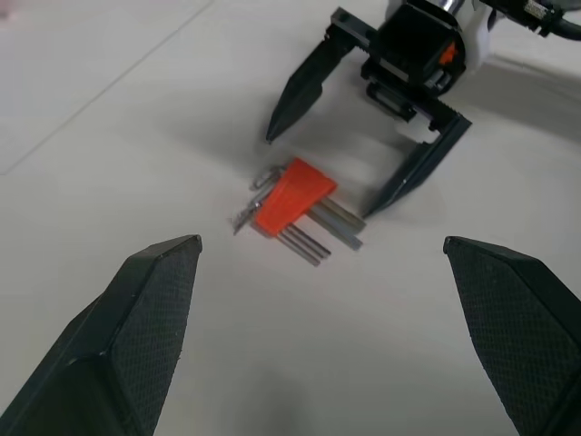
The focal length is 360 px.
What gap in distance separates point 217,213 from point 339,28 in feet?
0.43

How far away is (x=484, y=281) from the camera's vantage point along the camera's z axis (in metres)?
0.09

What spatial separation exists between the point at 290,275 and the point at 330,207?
0.05m

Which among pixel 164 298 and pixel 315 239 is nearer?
pixel 164 298

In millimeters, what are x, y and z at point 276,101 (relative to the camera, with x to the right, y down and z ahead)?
(-11, -86, 260)

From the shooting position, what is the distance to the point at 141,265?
0.07m

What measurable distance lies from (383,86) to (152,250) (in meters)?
0.17

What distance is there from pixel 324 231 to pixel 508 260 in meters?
0.13

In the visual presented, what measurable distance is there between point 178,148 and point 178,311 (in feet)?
0.58

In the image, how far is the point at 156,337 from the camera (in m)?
0.07

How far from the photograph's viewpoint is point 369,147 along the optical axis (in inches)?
9.36

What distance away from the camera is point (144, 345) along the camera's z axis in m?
0.07

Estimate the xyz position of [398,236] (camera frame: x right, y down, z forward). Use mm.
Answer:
(62, 10, 205)

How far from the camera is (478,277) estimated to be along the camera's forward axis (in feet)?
0.28

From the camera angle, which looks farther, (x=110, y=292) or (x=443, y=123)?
(x=443, y=123)

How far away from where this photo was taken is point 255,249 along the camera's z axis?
0.20 meters

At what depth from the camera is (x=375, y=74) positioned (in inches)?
8.26

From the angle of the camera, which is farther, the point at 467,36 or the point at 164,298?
the point at 467,36

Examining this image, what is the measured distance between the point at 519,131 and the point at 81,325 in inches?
10.92

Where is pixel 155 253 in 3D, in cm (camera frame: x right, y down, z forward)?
(-3.0, 0.8, 8.0)

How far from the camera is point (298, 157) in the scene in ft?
0.77
